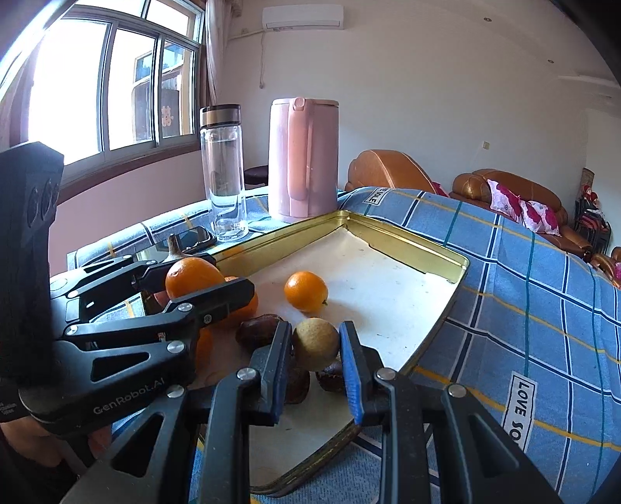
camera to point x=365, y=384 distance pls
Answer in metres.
0.071
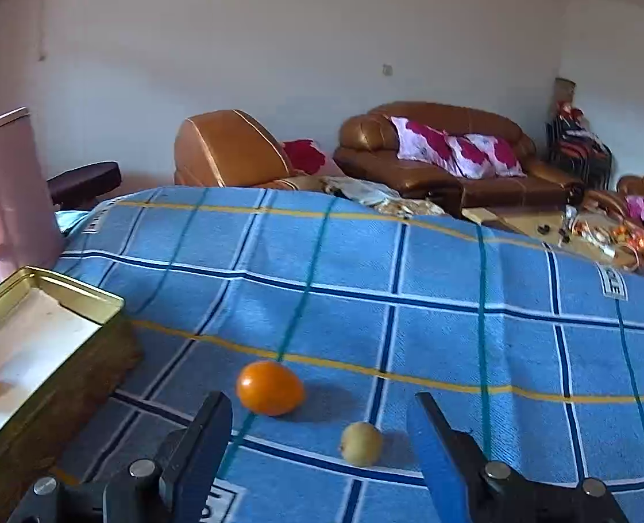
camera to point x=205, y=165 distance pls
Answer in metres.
1.246
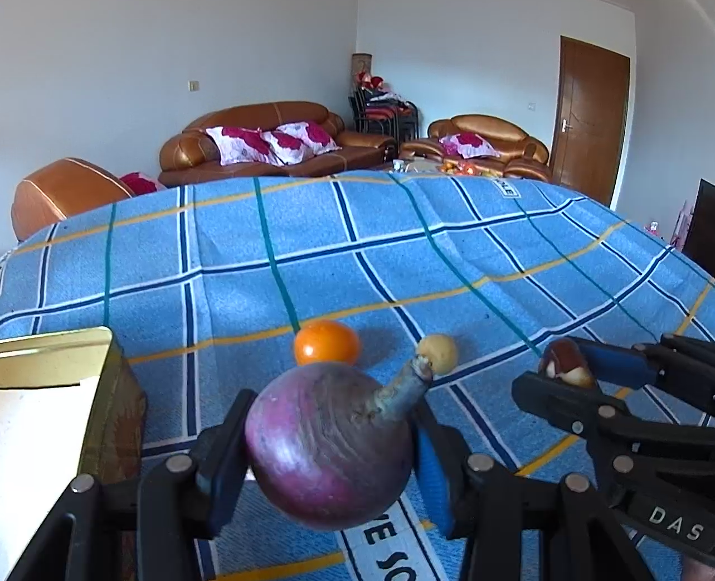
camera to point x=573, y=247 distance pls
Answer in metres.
0.352
